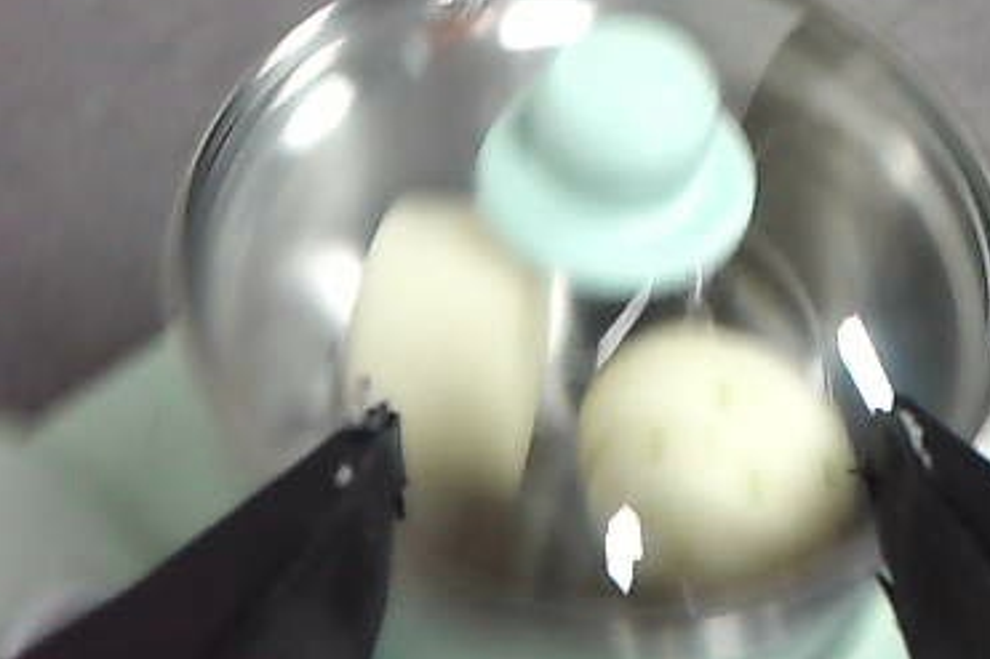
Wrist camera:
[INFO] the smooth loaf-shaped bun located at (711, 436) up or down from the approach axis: Down.
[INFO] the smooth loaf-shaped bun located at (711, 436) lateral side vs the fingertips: Right.
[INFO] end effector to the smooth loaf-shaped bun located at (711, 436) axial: 0.08 meters.
